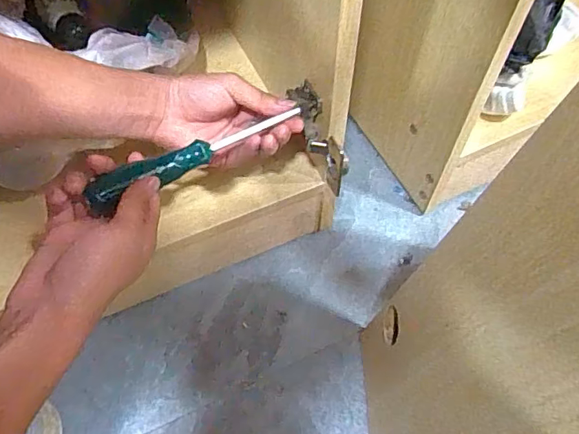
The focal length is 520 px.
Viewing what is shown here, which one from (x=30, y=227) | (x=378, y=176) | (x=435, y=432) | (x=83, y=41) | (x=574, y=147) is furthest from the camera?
(x=378, y=176)

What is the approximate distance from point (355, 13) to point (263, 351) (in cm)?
33.1

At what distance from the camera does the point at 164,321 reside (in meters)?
0.526

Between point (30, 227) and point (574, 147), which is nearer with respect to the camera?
point (574, 147)

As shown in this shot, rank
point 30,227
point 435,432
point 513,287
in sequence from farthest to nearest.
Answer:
point 30,227 → point 435,432 → point 513,287

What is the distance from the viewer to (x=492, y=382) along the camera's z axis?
0.952ft

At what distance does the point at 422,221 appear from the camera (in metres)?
0.596

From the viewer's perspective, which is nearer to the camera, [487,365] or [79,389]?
[487,365]

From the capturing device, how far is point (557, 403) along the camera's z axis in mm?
236

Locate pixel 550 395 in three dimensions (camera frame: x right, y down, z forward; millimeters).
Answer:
(122, 83, 241)

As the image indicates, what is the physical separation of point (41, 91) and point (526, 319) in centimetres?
33.6

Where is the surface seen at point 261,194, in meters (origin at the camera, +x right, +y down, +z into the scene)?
(-0.027, -0.021, 0.496)

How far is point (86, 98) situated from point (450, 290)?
295mm

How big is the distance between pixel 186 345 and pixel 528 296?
1.155 feet

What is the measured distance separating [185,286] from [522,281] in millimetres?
361

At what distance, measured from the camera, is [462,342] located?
0.323m

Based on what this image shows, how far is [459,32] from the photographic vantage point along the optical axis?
1.389 ft

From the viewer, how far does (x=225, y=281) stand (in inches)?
21.64

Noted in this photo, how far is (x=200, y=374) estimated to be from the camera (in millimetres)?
505

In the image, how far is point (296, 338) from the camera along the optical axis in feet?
1.728

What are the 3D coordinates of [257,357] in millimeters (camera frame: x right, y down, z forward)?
(-32, 141, 516)

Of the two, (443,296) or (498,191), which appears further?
(443,296)

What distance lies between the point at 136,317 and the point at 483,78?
397 millimetres
